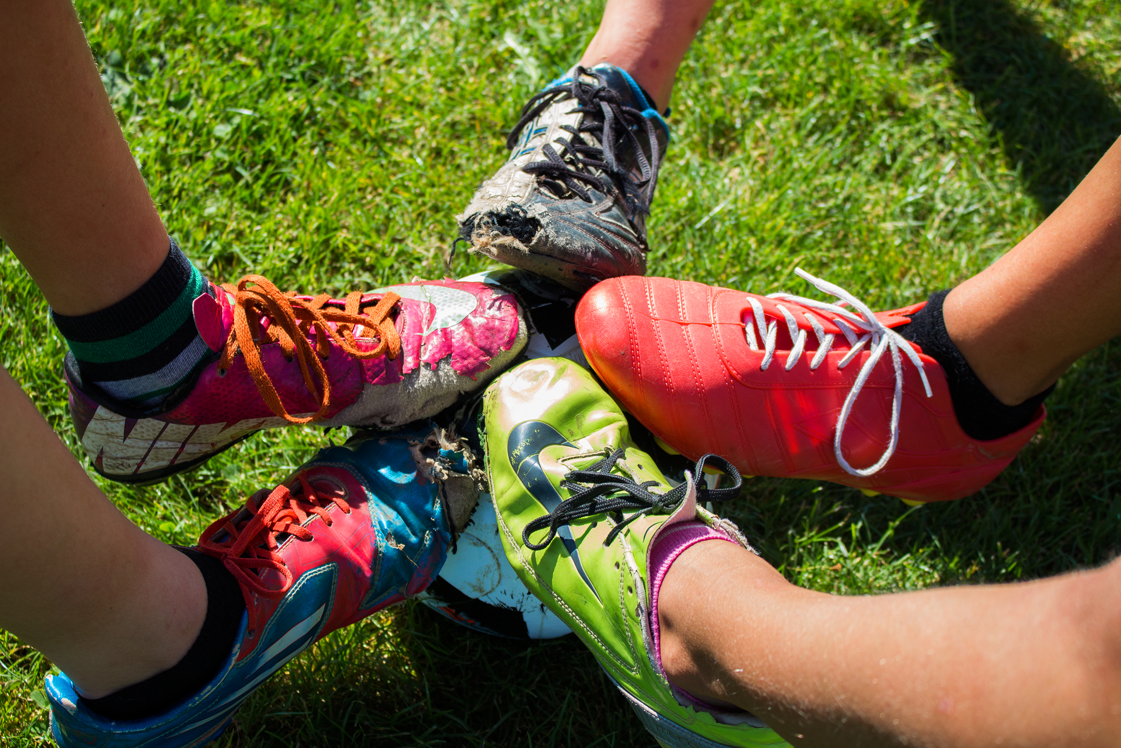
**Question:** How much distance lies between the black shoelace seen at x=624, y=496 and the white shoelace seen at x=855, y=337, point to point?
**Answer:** Approximately 17.6 cm.

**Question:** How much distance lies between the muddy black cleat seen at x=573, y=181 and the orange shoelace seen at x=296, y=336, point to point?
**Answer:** Approximately 18.3 cm.

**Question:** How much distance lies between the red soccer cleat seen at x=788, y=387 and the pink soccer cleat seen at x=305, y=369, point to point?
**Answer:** Approximately 25.7 cm.

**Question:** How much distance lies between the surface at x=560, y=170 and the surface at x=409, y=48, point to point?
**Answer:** Approximately 26.1 cm.

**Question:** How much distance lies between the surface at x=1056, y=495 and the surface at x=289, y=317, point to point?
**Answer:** Approximately 46.9 cm.

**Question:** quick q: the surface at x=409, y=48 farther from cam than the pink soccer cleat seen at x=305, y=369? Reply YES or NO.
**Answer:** YES.

